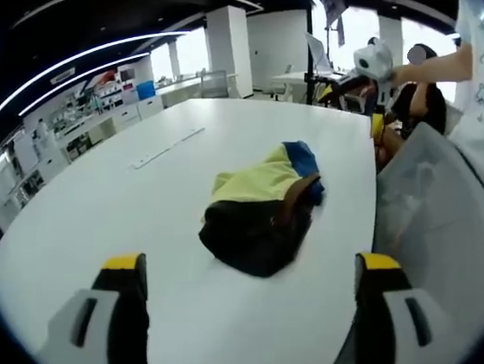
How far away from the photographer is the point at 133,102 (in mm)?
2187

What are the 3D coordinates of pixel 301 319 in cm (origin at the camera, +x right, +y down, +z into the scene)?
(6.5, 15.6, 15.5)

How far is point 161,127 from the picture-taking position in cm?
77.7

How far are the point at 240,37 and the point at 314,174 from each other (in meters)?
4.862

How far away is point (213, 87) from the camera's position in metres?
2.721

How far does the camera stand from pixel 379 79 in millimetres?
239

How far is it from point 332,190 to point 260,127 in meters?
0.366

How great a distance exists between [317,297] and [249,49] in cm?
576.7

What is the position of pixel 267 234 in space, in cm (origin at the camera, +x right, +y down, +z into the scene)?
(3.2, 6.6, 22.2)

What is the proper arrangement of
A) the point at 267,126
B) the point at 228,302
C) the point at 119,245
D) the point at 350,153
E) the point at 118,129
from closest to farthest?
the point at 228,302, the point at 119,245, the point at 350,153, the point at 267,126, the point at 118,129

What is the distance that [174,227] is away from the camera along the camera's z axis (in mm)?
292

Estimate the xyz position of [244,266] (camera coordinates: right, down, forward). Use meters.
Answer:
(0.003, 0.110, 0.219)

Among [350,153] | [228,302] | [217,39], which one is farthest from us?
[217,39]

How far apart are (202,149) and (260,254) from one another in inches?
14.80

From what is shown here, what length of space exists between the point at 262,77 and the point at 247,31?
4.998ft

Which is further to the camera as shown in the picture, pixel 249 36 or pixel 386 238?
pixel 249 36

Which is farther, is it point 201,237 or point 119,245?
point 119,245

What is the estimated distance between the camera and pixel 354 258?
20.3 cm

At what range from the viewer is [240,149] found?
0.485 m

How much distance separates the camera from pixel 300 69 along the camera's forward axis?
4.082m

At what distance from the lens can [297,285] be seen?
0.192 m

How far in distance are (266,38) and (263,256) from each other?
219.63 inches

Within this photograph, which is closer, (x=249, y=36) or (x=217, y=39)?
(x=217, y=39)
